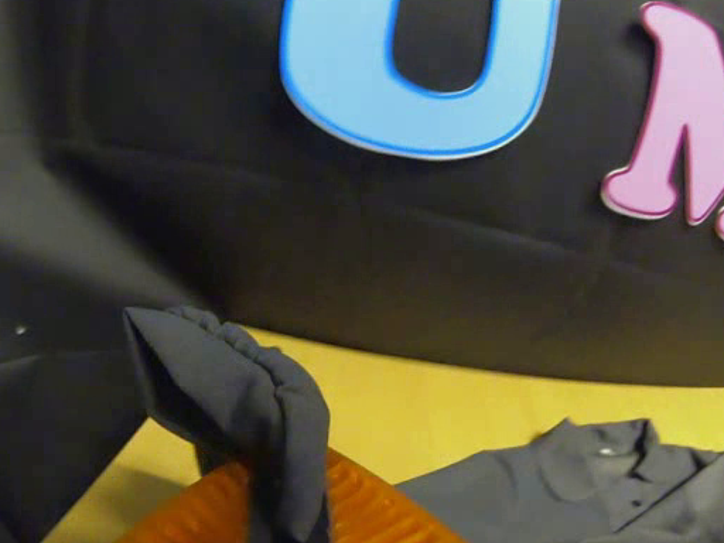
Figure out whether point (612,143) or point (358,376) is nearer the camera.
Answer: Point (612,143).
Tell me how far into the scene point (518,498) sits, measured from the camera.
Answer: 408mm.
Give me the depth of point (154,211).
Answer: 515mm.
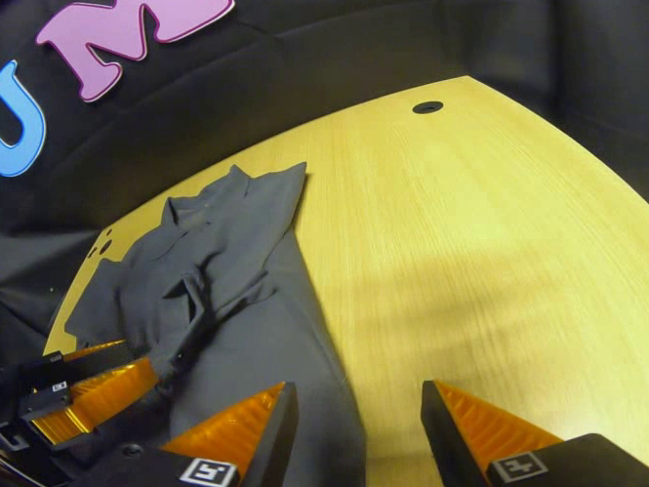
Figure out whether point (288,39) or point (591,201) is nearer the camera.
Answer: Point (591,201).
Tell me how far into the scene point (356,392) sits, measured from the camera.
Answer: 199mm.
Give me the depth of point (320,144).
Answer: 518mm.
